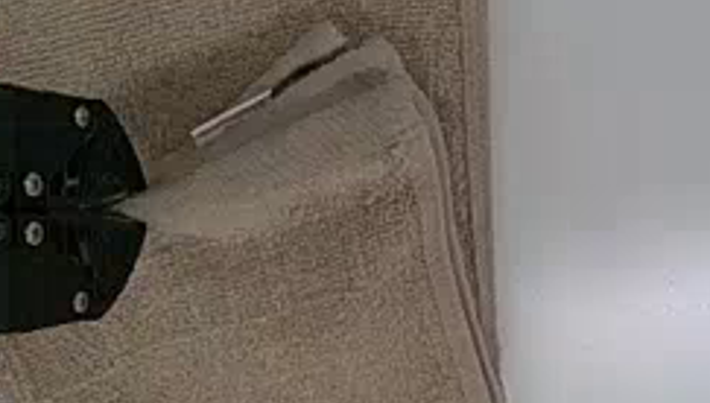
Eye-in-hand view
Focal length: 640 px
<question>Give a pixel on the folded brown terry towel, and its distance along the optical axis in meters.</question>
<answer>(314, 369), 0.234 meters</answer>
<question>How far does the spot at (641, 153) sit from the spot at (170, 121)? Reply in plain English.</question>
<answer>Straight-line distance, the spot at (170, 121) to the spot at (641, 153): 0.182 meters.</answer>
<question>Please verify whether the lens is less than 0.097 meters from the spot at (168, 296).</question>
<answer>no</answer>
